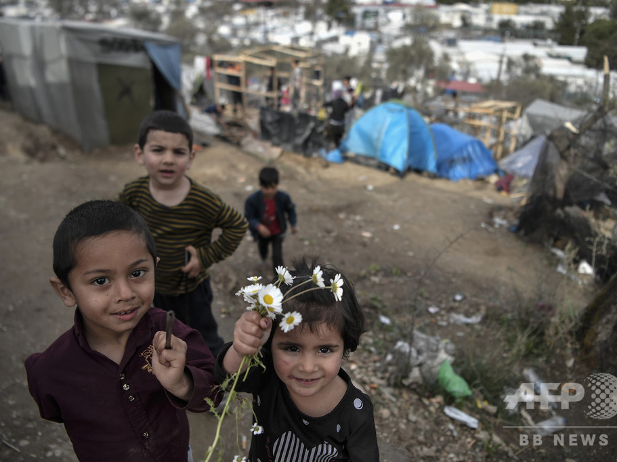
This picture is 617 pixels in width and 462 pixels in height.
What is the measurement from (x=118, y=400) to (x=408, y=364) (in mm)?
2264

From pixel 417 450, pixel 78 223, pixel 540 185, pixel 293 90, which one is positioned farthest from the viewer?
pixel 293 90

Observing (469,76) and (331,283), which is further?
(469,76)

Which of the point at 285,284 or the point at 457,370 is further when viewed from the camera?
the point at 457,370

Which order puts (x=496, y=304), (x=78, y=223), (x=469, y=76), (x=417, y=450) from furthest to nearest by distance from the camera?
(x=469, y=76)
(x=496, y=304)
(x=417, y=450)
(x=78, y=223)

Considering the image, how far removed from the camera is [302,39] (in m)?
26.7

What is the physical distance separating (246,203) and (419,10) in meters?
39.2

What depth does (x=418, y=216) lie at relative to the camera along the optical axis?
7.22 metres

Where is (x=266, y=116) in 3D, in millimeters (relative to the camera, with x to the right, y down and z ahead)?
(-993, -2693, 9941)

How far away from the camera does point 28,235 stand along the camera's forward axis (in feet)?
16.0

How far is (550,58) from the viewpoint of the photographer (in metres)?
16.1

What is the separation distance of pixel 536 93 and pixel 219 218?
15971 millimetres

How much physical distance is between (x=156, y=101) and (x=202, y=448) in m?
9.35

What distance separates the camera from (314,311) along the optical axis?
1103mm

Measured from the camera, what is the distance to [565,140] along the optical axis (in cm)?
602

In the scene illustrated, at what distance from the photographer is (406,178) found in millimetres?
9271

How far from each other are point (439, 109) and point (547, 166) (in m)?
7.08

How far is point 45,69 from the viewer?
8397 millimetres

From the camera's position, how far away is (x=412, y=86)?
1761cm

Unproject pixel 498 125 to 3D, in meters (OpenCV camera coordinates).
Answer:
(5.17, -2.88, 11.74)

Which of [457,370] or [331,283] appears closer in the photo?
[331,283]

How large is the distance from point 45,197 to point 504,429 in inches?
248

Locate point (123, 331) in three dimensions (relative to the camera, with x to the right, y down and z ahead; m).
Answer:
(-0.53, 0.29, 1.20)
